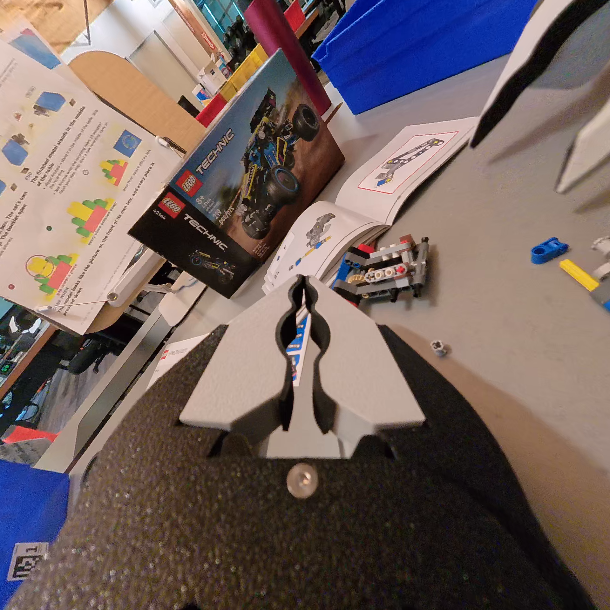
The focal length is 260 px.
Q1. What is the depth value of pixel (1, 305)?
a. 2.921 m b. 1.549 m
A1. a

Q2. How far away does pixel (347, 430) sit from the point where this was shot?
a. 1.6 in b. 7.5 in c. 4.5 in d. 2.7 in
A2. d

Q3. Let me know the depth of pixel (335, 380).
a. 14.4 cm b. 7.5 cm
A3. b

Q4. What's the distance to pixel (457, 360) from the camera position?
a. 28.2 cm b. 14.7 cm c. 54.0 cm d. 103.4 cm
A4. b

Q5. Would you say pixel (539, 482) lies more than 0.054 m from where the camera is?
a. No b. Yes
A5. b

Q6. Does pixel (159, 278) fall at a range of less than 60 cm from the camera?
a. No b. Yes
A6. a

